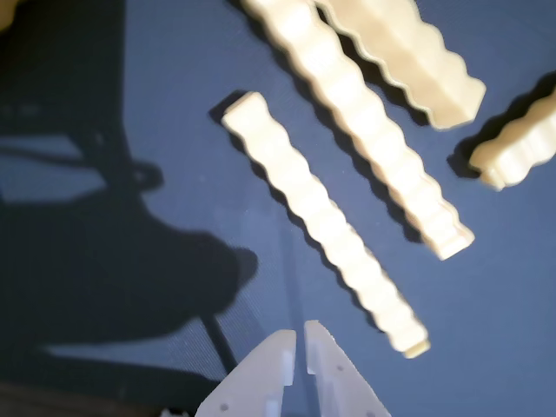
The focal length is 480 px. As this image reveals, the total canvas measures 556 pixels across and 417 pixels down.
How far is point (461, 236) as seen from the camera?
13.5cm

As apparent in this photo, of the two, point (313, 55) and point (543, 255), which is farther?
point (543, 255)

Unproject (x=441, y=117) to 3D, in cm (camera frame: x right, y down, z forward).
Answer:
(3.4, -2.3, 11.9)

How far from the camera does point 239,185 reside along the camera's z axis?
128 mm

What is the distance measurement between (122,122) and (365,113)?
0.064 metres

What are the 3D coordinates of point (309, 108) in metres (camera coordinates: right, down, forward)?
(-0.001, -0.026, 0.125)

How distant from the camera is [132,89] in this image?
115 mm

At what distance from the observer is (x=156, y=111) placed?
0.118 metres

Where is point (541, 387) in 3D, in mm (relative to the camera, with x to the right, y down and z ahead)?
(100, 80, 171)

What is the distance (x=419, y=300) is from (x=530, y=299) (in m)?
0.047

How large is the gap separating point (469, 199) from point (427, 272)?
0.027m

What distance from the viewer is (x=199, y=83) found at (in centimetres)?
11.8

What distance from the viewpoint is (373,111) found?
118mm

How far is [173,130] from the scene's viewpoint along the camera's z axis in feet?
0.395

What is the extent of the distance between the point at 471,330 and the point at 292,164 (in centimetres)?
9.0

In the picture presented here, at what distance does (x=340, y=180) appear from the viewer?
13.4 centimetres

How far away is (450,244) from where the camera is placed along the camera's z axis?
13.5cm

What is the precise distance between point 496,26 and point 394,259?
0.080 metres

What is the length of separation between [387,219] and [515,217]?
4.6cm
